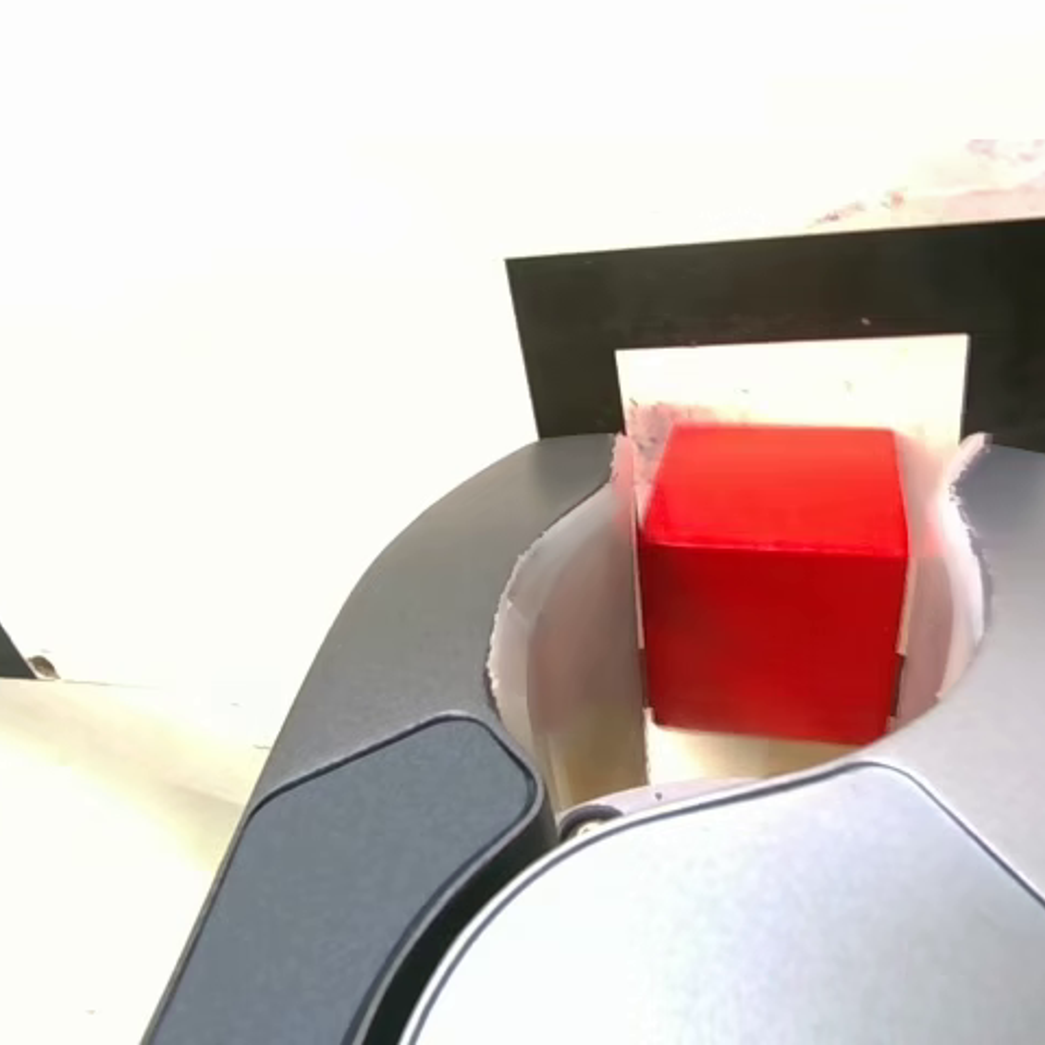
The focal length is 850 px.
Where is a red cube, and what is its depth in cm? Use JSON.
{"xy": [771, 538], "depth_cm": 12.6}
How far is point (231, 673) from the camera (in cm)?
22.7
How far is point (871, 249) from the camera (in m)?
0.138
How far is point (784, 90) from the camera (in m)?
0.128
